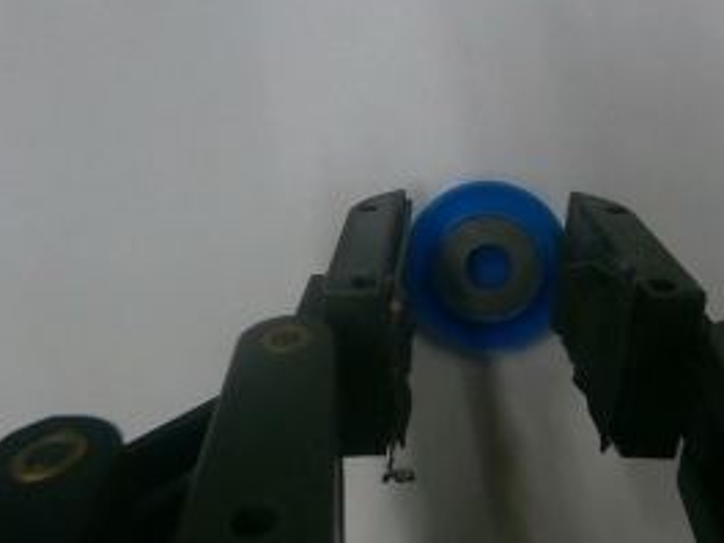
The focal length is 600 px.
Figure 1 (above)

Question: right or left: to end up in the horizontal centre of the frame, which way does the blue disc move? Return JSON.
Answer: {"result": "left"}

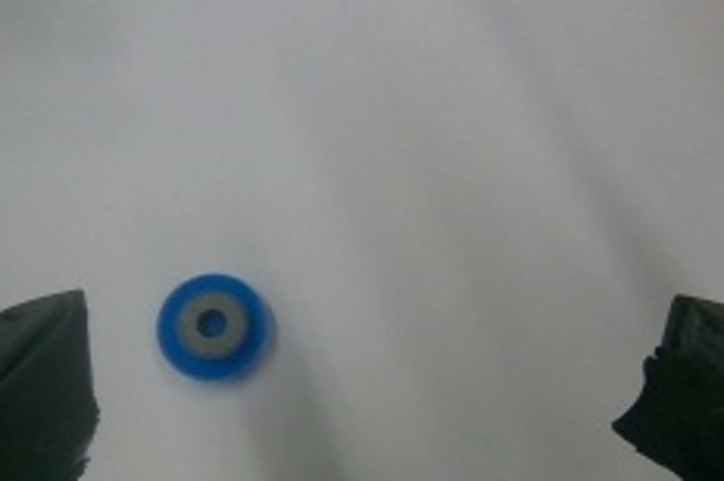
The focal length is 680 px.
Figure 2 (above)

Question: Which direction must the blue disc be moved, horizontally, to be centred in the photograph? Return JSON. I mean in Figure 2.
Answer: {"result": "right"}

